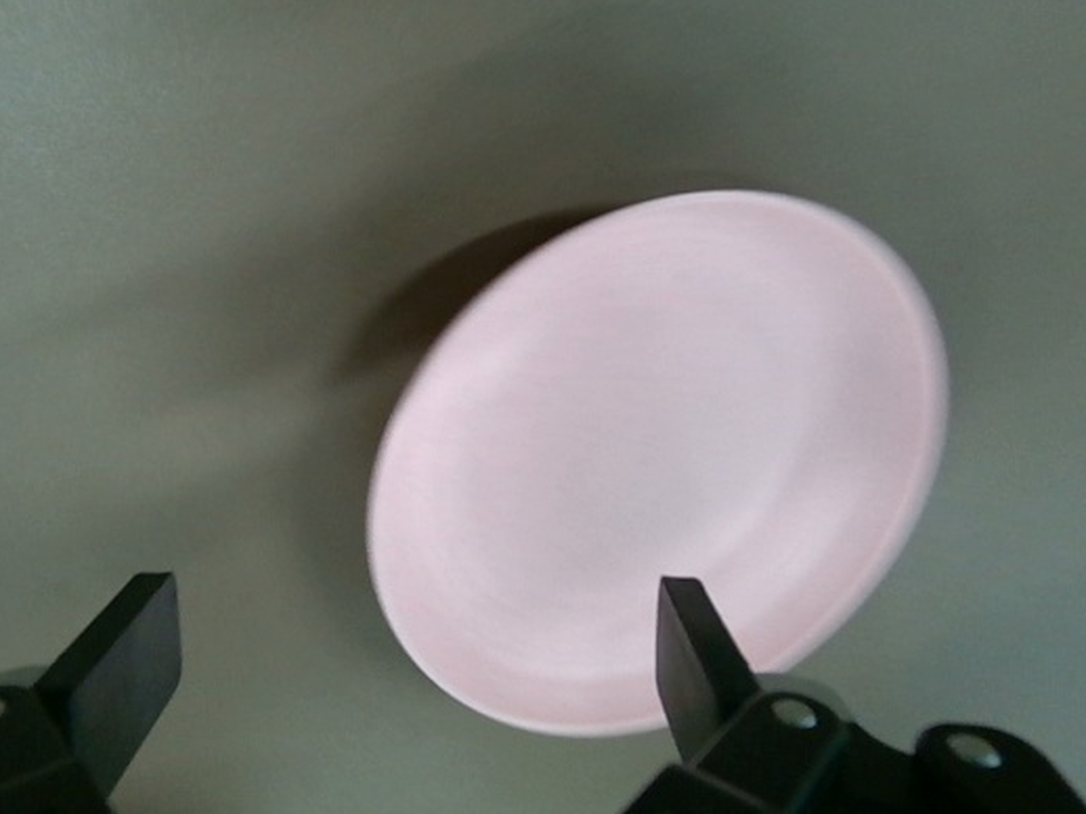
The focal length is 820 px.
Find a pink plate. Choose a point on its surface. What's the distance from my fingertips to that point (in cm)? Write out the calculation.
Where the fingertips would meet: pixel (416, 626), depth ≈ 16.4 cm
Pink plate: pixel (697, 389), depth ≈ 27.7 cm
Ahead = object depth − fingertip depth = 27.7 − 16.4 = 11.3 cm
Right of the fingertips ≈ 8.9 cm
Down from the fingertips ≈ -3.8 cm
Distance = √(ahead² + right² + down²) = √(11.3² + 8.9² + (-3.8)²) = 14.9 cm
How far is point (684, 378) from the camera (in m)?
0.27
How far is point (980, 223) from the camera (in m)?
0.29
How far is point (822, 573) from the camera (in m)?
0.30
